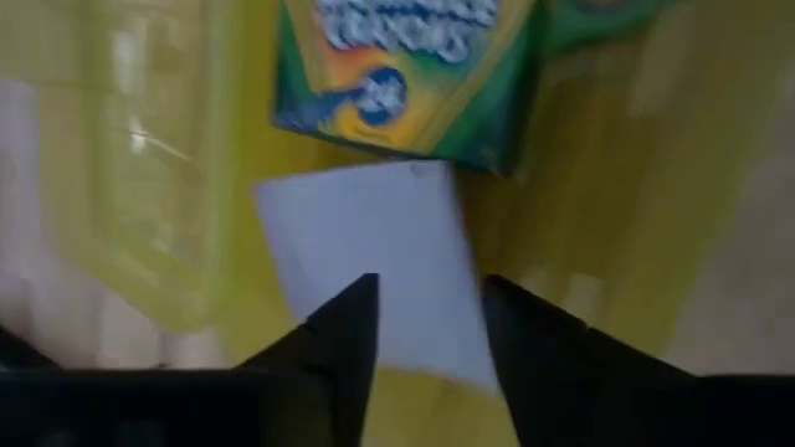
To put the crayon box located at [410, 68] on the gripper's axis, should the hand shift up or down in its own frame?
up
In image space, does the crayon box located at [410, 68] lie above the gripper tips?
yes
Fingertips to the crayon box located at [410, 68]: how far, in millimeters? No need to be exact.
61 mm
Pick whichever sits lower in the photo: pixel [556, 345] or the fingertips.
pixel [556, 345]
